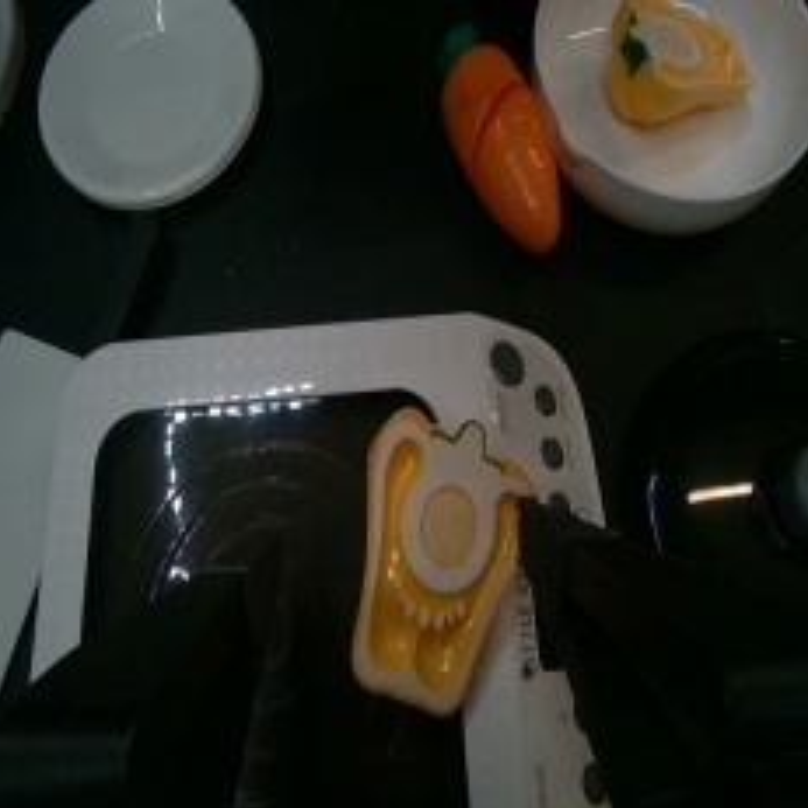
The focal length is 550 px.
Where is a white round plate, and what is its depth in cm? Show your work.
Pixel: (148, 96)
Opposite edges: (40, 104), (257, 104)
Span in pixels = 257 - 40 = 217 px
Physical span ~ 10.5 cm
Distance = focal length * physical span / span in pixels = 550 * 10.5 / 217 = 26.6 cm
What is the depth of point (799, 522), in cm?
18.9
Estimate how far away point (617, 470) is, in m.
0.22
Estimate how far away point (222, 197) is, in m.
0.26
